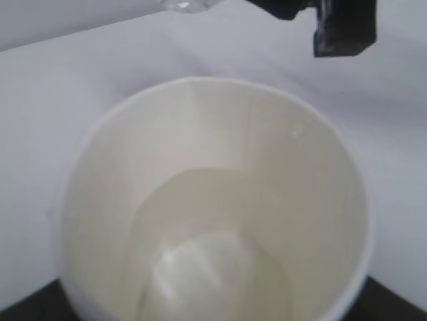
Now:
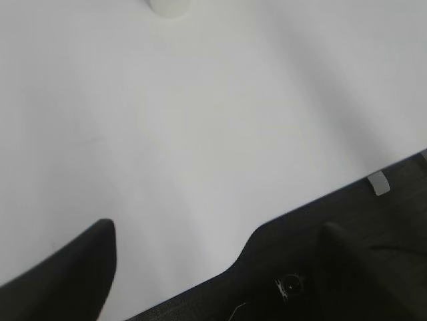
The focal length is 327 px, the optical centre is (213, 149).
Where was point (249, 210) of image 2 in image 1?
out of view
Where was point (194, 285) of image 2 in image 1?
out of view
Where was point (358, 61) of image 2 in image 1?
out of view
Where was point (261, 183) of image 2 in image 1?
out of view
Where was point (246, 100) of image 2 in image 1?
out of view
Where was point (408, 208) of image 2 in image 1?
out of view
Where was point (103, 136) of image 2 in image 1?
out of view
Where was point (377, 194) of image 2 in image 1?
out of view
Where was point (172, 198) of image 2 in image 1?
out of view
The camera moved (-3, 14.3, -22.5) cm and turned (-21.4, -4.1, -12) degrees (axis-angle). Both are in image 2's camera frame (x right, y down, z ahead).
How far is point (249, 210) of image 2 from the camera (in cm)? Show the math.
In image 1: out of view, so can't triangulate
Depth ~ 32.9 cm
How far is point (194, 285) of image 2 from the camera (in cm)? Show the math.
In image 1: out of view, so can't triangulate
Depth ~ 29.8 cm
